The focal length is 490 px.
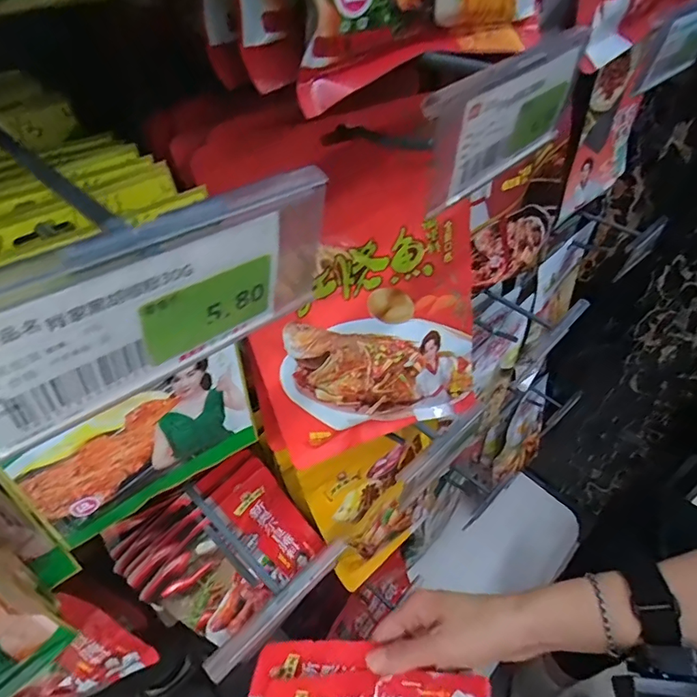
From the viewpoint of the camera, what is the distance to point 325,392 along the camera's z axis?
344 mm

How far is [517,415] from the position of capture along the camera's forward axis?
83.1cm

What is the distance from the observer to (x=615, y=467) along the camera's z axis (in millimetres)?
876

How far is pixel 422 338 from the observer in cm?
34.4

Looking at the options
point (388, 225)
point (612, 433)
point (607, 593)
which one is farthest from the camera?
point (612, 433)

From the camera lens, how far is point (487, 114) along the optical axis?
18.4 cm

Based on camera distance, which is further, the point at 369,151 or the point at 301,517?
the point at 301,517

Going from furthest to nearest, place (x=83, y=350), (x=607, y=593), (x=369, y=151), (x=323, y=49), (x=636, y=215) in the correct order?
1. (x=636, y=215)
2. (x=607, y=593)
3. (x=369, y=151)
4. (x=323, y=49)
5. (x=83, y=350)

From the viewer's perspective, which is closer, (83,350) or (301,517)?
(83,350)

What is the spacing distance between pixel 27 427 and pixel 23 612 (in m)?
0.175

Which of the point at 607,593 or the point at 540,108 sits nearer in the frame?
the point at 540,108

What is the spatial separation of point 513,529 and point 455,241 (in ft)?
2.910

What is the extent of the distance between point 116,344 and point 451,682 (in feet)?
1.305

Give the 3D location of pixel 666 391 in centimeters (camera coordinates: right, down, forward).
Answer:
(47.5, 6.4, 73.3)

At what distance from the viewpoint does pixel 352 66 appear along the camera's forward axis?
201 millimetres

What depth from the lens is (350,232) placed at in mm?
294

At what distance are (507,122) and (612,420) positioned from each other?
76.2 cm

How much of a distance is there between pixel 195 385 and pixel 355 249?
12.4 centimetres

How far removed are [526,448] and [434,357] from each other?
62.5cm

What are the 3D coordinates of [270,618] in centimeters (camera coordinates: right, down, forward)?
(-4.6, 16.1, 29.3)

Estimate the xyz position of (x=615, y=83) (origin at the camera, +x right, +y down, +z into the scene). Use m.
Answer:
(0.242, -0.240, 0.446)

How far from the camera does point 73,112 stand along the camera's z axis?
11.64 inches

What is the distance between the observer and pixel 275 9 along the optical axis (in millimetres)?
197
